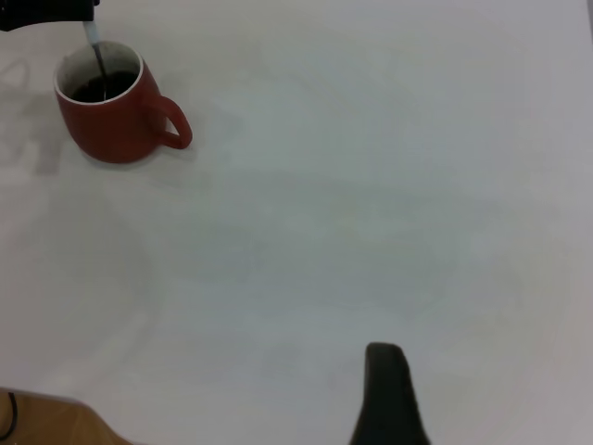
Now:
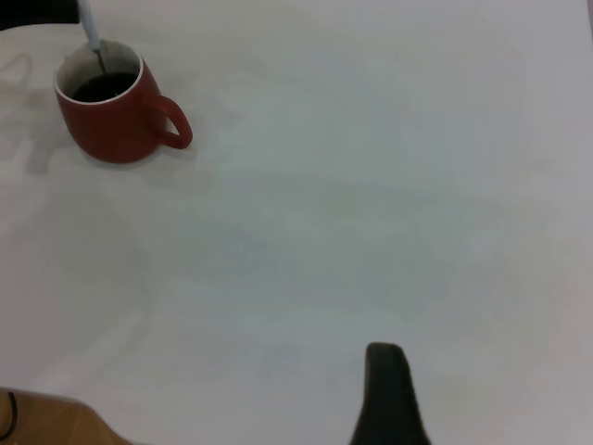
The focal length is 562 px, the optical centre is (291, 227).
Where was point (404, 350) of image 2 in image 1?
[403, 350]
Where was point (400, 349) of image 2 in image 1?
[400, 348]
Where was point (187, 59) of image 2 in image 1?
[187, 60]
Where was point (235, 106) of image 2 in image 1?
[235, 106]
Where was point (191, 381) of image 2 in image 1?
[191, 381]
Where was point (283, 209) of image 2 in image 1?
[283, 208]
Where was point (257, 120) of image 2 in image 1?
[257, 120]
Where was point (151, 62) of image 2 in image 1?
[151, 63]
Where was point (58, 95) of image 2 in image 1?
[58, 96]
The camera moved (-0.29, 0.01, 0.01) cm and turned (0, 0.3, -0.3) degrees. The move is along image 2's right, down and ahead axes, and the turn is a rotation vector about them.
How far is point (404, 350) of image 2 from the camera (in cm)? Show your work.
In image 1: (403, 350)
Lens distortion: small
Corrected for the turn = (403, 350) rotated by (0, -0.3, 0.3) degrees = (399, 350)
Disparity in x = 399 - 404 = -5 px, too small to triangulate
Depth by eye: about 47.5 cm
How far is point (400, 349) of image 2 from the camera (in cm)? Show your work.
In image 1: (400, 348)
Lens distortion: small
Corrected for the turn = (400, 348) rotated by (0, -0.3, 0.3) degrees = (396, 348)
Disparity in x = 396 - 400 = -4 px, too small to triangulate
Depth by eye: about 47.4 cm
